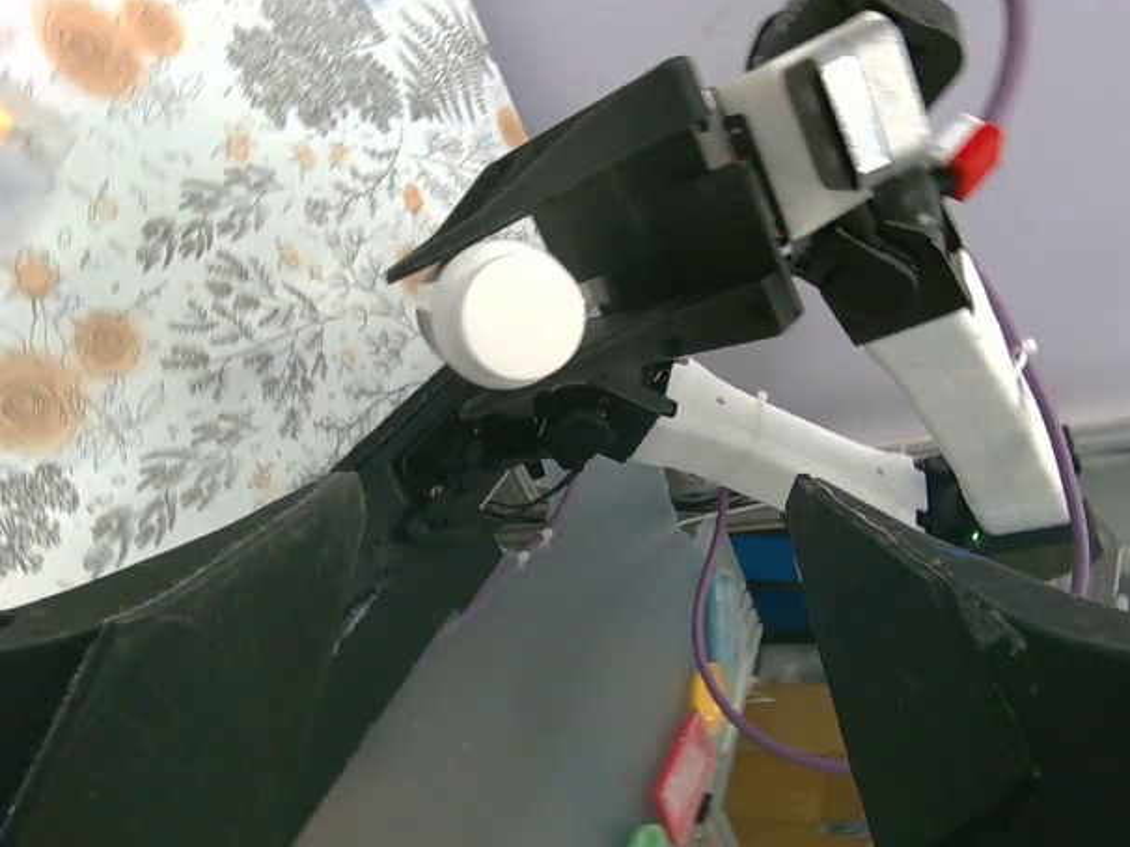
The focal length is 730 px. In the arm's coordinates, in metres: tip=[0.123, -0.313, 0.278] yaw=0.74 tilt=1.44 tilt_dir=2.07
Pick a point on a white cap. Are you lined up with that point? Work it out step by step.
White cap: at (508, 310)
Spot straight below the gripper: left of the picture
Gap right in the picture ≈ 0.029 m
Gap up in the picture ≈ 0.071 m
Picture right, in the arm's axes = (cos(yaw), sin(yaw)) = (cos(0.74), sin(0.74)) = (0.738, 0.674)
Picture up, in the arm's axes = (-sin(yaw), cos(yaw)) = (-0.674, 0.738)
Move = gap right · picture right + gap up · picture up = 0.029 · (0.738, 0.674) + 0.071 · (-0.674, 0.738) = (-0.026, 0.072) m
Target = tip + move = (0.123, -0.313) + (-0.026, 0.072) = (0.097, -0.241) m
Distance to move = √((-0.026)² + 0.072²) = 0.077 m
Lined up (within 0.02 m)? 0.077 ≥ 0.02, so no
